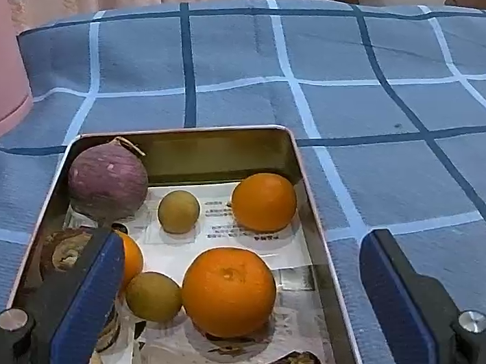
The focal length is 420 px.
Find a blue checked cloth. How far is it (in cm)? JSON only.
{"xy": [407, 99], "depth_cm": 41.0}
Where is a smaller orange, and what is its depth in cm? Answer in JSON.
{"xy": [264, 202], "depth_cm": 24.6}
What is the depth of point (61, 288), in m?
0.08
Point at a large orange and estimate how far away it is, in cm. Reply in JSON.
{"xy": [229, 293], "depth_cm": 18.2}
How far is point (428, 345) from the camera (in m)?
0.07
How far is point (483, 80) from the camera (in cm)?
44.4
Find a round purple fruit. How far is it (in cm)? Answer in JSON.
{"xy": [107, 179], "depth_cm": 23.9}
